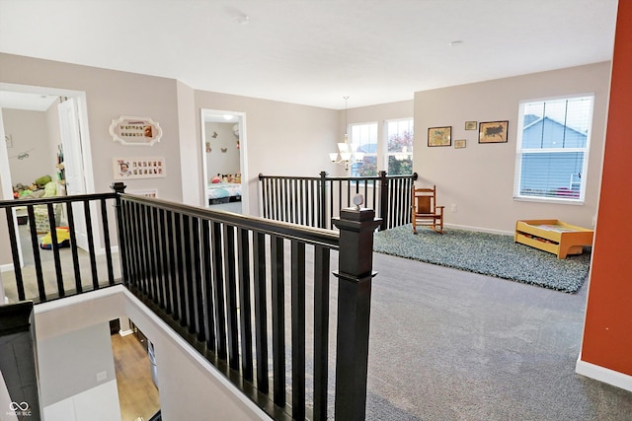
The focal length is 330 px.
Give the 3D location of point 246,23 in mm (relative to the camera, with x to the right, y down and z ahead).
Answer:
(-597, -1609, 2799)

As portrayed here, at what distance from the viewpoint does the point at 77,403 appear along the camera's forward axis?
4.17 metres

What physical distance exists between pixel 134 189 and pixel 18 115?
16.2ft

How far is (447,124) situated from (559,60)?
1.73 metres

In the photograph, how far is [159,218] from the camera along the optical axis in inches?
90.2

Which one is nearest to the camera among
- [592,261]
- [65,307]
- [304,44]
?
[592,261]

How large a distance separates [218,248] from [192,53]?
2.71 metres

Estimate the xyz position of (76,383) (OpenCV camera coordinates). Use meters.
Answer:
(-2.92, 2.11, 3.98)

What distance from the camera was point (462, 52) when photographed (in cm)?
368

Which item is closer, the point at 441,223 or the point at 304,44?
the point at 304,44

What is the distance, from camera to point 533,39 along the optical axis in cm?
332

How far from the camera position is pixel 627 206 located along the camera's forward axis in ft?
5.42

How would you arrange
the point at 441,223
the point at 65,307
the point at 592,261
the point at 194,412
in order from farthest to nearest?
the point at 441,223 → the point at 65,307 → the point at 194,412 → the point at 592,261

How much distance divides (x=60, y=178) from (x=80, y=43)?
2.78 m

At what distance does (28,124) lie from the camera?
6.96 m

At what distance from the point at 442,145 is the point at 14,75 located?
5792 millimetres

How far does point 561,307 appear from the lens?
2.64 meters

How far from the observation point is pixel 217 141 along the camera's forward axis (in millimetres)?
9664

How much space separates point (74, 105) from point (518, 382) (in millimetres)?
5110

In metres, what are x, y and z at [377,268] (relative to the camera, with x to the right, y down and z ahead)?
(0.69, 0.65, 3.63)

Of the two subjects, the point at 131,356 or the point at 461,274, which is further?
the point at 131,356

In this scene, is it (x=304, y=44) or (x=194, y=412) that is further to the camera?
(x=304, y=44)

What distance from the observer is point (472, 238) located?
16.0 feet
